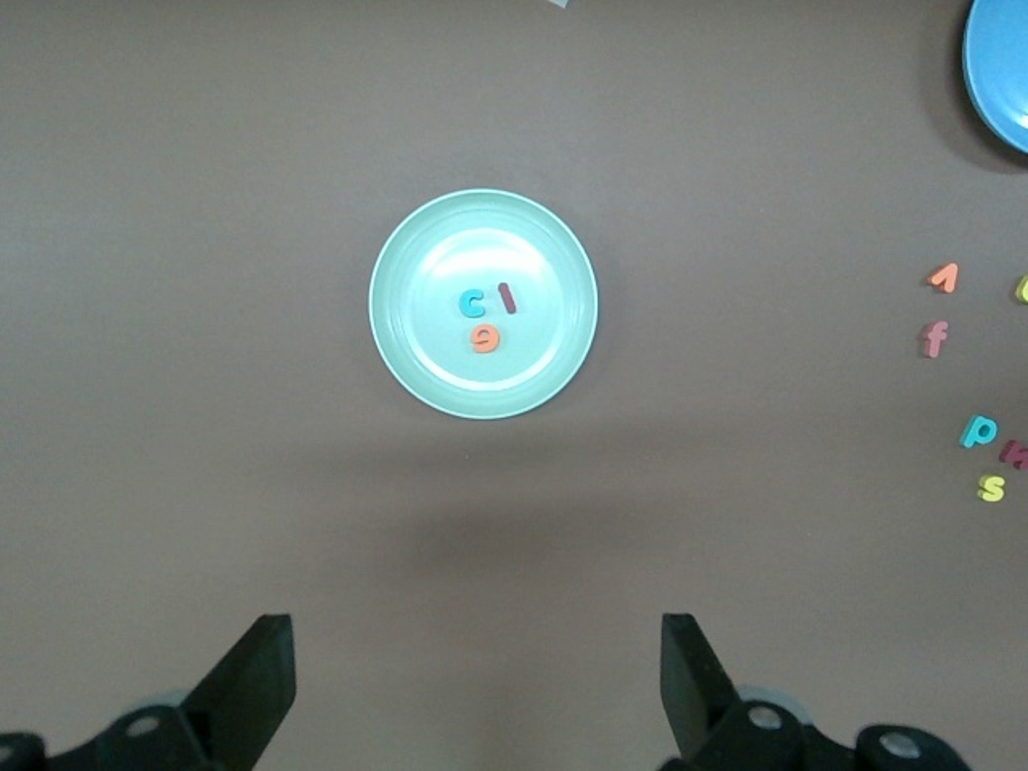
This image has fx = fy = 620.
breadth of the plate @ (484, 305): 0.195 meters
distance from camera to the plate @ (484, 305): 0.553 meters
